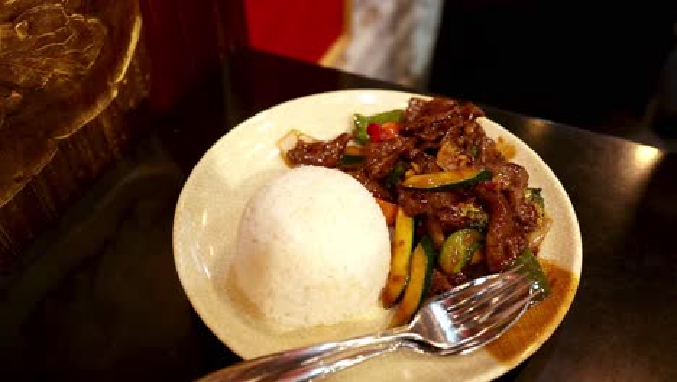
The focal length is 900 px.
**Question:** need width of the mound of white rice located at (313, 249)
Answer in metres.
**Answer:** 0.088 m

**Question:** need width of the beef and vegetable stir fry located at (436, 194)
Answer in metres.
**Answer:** 0.116 m

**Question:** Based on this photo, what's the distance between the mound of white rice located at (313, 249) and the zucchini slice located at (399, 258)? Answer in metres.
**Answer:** 0.055 m

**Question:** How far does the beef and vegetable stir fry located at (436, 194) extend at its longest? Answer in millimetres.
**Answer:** 173 mm

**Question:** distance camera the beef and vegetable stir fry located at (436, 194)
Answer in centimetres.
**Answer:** 52.5 cm

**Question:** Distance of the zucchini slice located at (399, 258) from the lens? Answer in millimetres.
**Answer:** 510 mm

